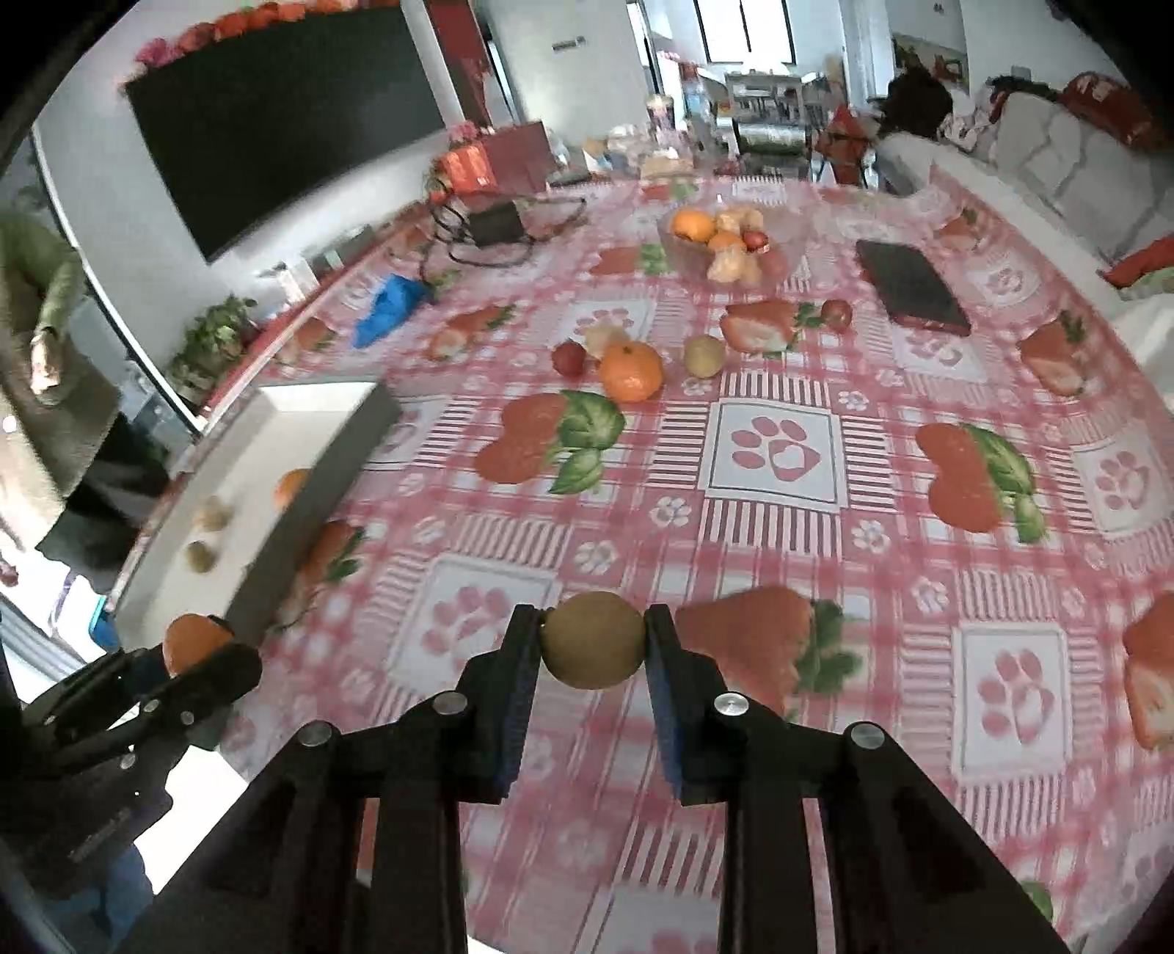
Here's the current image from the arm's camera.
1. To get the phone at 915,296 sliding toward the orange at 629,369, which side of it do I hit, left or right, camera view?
Right
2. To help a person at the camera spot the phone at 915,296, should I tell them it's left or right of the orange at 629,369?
Right
